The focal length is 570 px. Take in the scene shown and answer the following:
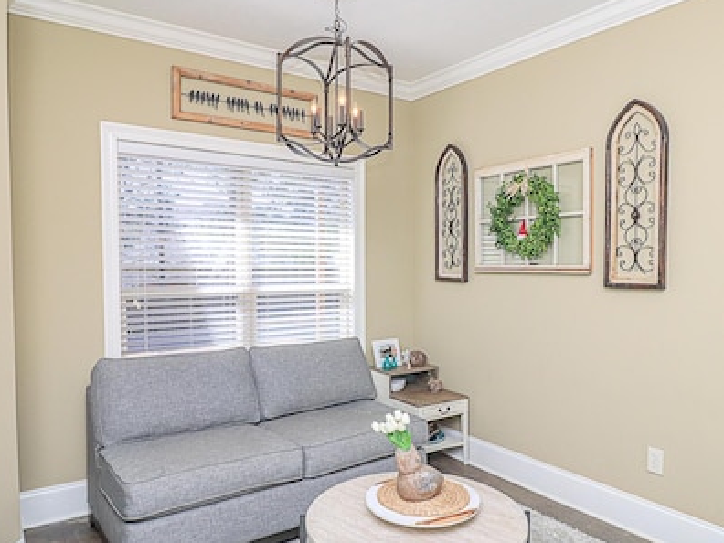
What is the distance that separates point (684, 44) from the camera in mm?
2717

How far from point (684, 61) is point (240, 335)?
295 centimetres

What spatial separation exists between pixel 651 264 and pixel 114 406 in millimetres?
2806

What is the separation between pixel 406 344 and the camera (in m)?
4.46

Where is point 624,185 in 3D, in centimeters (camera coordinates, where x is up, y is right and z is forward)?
(45, 138, 295)

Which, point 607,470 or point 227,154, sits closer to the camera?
point 607,470

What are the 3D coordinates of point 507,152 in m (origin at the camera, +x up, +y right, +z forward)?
(0.76, 0.94, 3.67)

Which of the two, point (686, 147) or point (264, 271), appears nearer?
point (686, 147)

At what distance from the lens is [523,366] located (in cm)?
355

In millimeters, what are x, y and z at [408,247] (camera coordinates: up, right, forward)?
(181, 372, 4468)

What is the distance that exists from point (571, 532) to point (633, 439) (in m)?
0.59

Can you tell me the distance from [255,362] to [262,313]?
50 centimetres

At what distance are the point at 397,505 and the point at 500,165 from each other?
2.35m

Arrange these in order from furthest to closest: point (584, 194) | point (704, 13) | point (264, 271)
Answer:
point (264, 271) > point (584, 194) > point (704, 13)

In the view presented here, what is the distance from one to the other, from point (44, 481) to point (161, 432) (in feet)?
2.45

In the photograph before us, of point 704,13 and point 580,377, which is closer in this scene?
point 704,13

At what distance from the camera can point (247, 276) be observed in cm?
378

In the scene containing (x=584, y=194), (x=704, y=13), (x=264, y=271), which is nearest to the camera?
(x=704, y=13)

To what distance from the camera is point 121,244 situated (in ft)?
10.9

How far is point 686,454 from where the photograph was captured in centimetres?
269

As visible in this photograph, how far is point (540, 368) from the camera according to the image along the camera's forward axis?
343 cm

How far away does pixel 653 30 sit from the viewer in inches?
112

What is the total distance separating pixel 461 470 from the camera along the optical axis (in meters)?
3.77
